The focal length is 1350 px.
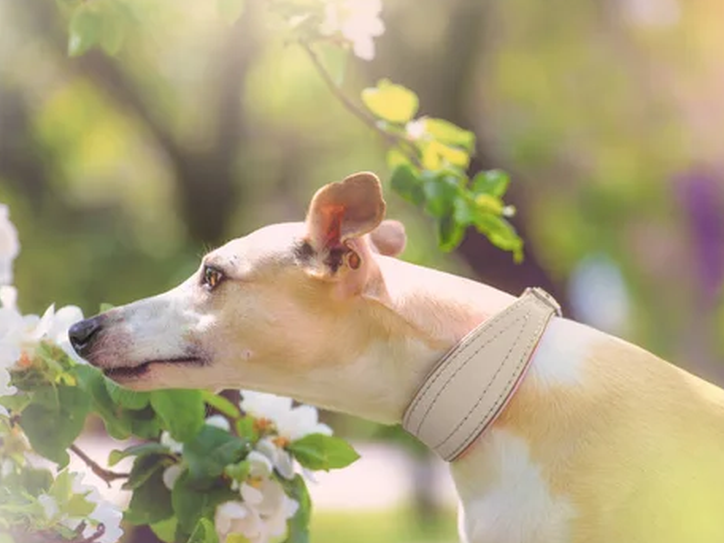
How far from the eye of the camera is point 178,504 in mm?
2872

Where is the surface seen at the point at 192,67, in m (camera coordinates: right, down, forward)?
(-1.04, -1.26, 8.31)

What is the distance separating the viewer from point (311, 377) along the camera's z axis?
2.66 m

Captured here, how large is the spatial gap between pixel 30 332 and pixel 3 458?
0.30 m

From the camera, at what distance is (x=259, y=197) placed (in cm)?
913

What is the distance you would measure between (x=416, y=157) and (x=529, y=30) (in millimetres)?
6802

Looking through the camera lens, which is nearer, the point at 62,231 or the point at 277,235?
the point at 277,235

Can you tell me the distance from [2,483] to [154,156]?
7609 millimetres

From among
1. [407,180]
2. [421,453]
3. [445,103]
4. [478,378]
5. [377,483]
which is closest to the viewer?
[478,378]

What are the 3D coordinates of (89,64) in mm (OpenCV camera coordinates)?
(-1612, -1227, 7988)

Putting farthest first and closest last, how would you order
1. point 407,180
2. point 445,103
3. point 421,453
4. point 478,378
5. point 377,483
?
point 377,483 → point 421,453 → point 445,103 → point 407,180 → point 478,378

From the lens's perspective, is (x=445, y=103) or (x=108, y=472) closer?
(x=108, y=472)

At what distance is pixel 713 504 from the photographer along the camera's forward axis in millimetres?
2482

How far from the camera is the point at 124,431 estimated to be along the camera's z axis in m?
2.86

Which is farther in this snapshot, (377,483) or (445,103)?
(377,483)

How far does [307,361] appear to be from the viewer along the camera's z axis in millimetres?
2645

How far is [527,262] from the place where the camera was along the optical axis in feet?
34.5

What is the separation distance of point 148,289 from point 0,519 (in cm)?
680

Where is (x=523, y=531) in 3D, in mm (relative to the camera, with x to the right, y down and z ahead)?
(295, 475, 2484)

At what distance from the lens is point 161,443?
296 centimetres

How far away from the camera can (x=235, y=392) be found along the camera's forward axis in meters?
6.11

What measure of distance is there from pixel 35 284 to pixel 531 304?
7.24 meters

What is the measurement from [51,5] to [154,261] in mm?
2799
